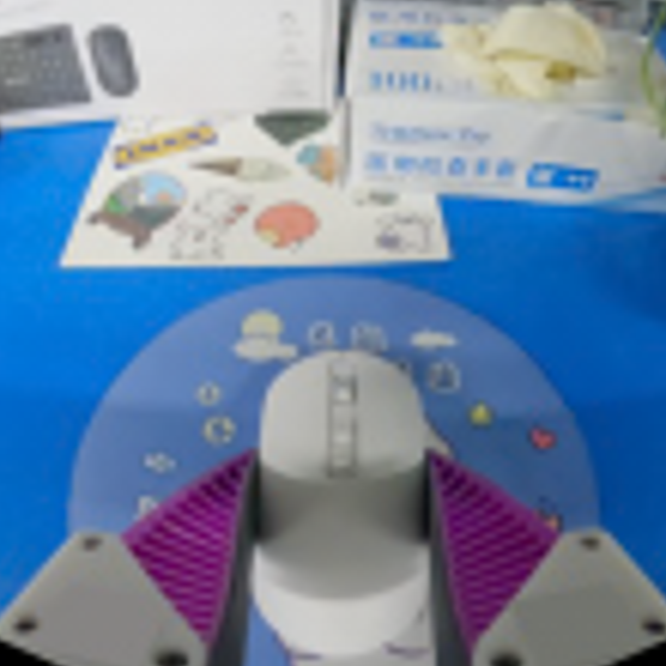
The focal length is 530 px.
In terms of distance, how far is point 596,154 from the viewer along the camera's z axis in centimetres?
24.5

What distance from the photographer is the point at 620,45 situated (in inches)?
10.68

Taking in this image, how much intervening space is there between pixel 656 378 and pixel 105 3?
14.54 inches

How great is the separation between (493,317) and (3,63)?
0.354 meters

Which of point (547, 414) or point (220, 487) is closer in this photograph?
point (220, 487)

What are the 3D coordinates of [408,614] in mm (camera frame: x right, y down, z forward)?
(26, 99, 164)

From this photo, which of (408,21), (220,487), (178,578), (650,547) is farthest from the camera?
(408,21)

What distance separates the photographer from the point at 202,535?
113mm

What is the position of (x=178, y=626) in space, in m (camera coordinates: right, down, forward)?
(-0.027, 0.053, 0.080)

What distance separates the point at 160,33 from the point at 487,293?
0.795 feet

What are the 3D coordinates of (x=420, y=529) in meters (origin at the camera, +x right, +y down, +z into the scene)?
(0.025, 0.059, 0.147)

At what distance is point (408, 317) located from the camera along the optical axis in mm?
241

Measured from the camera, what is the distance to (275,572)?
0.484 feet

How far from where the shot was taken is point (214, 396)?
22.1cm

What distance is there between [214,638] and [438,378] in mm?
163

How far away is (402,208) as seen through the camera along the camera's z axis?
10.97 inches

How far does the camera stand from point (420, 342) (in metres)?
0.234

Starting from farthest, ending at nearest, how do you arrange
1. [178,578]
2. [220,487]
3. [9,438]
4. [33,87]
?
[33,87] → [9,438] → [220,487] → [178,578]

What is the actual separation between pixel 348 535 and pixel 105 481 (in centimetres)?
11.4

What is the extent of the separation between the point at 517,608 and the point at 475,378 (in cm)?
14.7

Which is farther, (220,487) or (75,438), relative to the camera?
(75,438)

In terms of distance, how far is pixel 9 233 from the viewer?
0.277m

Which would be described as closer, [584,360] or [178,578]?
[178,578]
